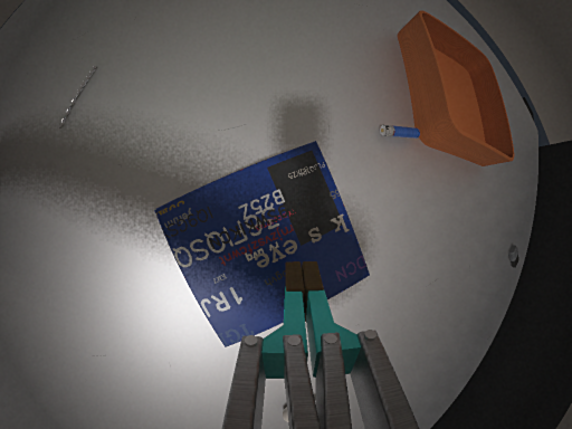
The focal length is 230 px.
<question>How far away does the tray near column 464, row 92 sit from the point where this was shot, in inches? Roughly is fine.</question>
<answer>around 9 in</answer>
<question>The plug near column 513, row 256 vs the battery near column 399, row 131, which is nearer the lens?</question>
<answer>the battery</answer>
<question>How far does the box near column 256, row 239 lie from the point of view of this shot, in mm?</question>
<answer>around 141 mm</answer>
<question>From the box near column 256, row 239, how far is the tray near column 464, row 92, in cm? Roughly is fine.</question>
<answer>around 34 cm</answer>
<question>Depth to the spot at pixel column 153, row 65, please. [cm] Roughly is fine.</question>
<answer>around 15 cm</answer>
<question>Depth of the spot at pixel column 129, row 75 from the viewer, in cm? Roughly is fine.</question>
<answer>around 14 cm</answer>
